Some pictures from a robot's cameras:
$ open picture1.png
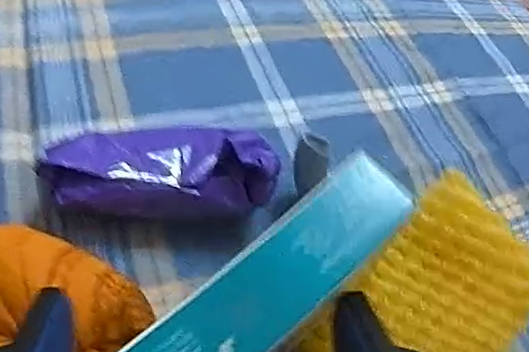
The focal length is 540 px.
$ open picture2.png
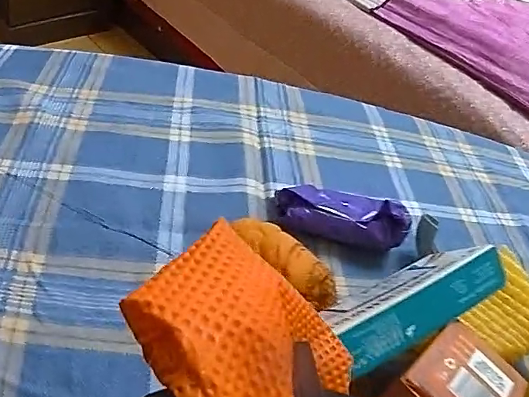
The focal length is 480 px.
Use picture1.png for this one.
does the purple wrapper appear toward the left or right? left
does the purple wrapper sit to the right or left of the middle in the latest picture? right
